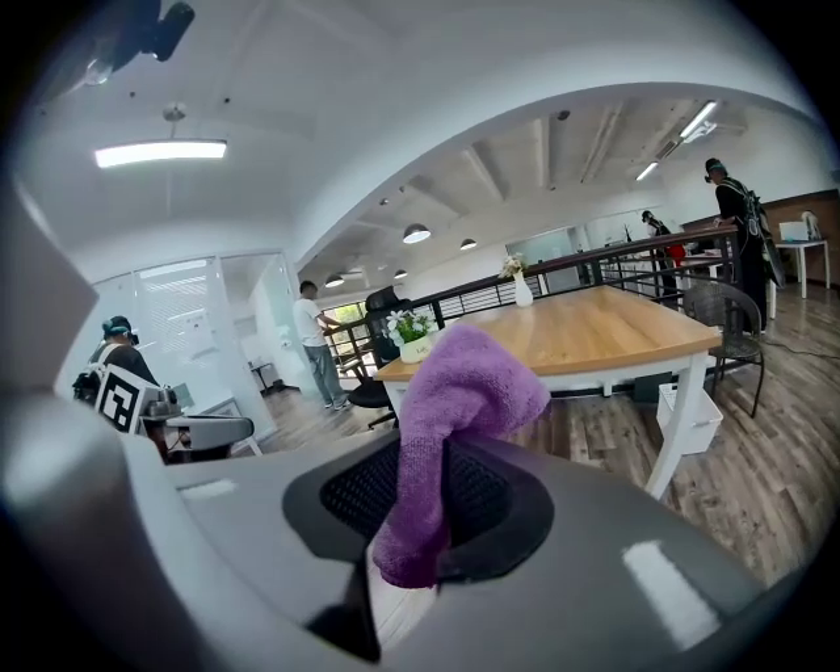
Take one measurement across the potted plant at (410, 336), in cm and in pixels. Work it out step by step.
Physical span ≈ 13.6 cm
Endpoints: (389, 338), (426, 335)
Apparent span = √((426 − 389)² + (338 − 335)²) = 37 px
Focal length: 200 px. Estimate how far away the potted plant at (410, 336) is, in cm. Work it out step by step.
Depth = focal length × physical span / apparent span = 200 × 13.6 / 37 = 73.5 cm
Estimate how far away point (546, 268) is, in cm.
110.1
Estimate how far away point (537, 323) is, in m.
0.715
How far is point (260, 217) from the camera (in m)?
2.242
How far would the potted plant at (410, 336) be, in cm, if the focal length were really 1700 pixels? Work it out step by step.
Depth = focal length × physical span / apparent span = 1700 × 13.6 / 37 = 624.9 cm
